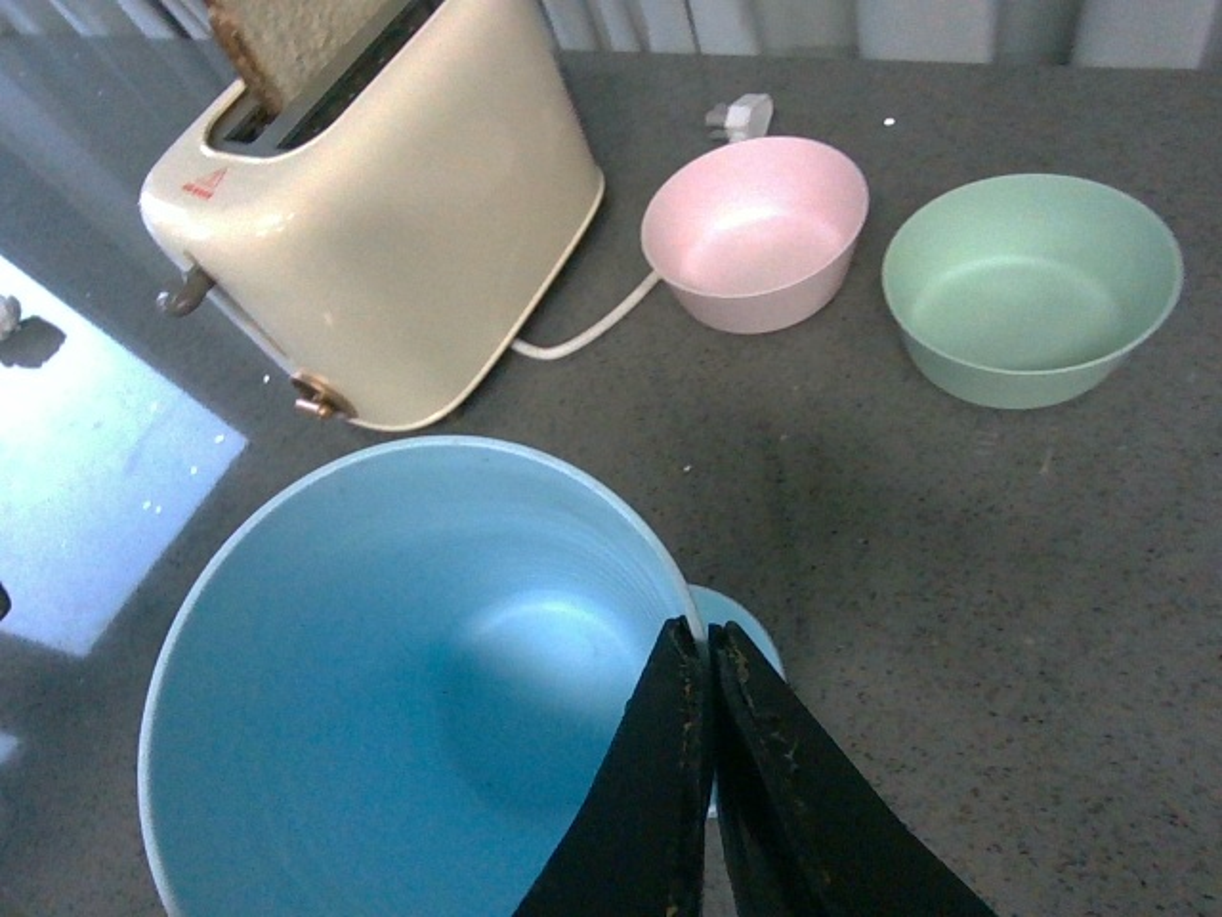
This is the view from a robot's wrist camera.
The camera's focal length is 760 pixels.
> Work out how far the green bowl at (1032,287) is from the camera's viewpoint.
Around 371 millimetres.
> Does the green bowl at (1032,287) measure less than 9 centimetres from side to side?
No.
